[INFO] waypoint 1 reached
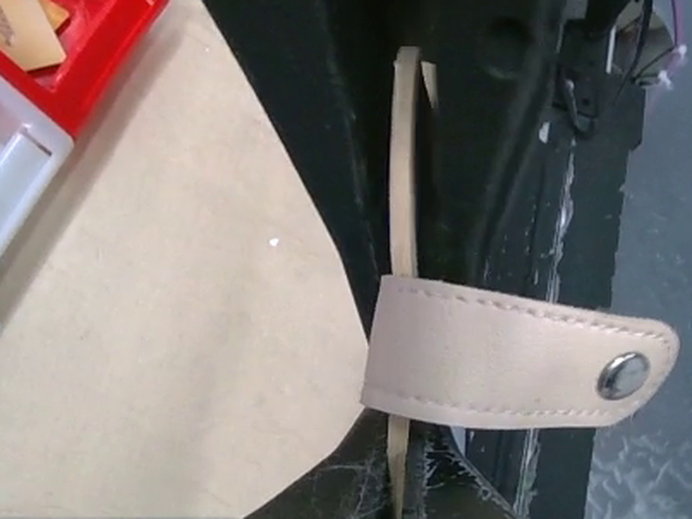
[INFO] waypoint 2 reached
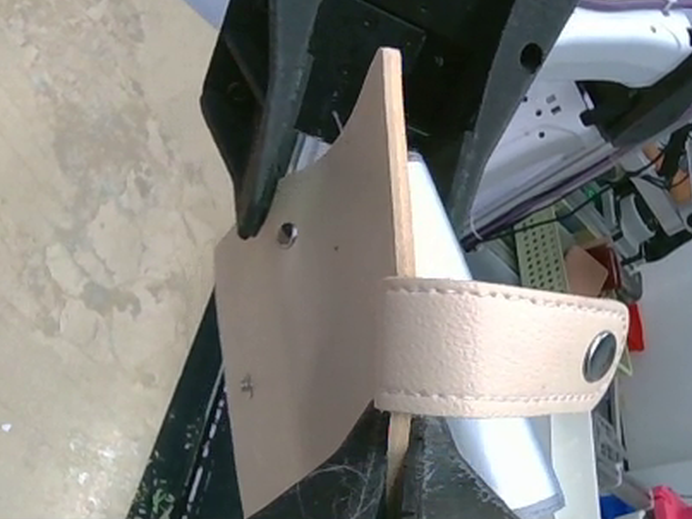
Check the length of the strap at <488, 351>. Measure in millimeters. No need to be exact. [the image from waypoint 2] 42
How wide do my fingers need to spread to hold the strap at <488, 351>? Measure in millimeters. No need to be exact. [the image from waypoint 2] 21
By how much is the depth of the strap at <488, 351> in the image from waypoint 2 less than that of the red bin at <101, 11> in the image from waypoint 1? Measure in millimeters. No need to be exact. 289
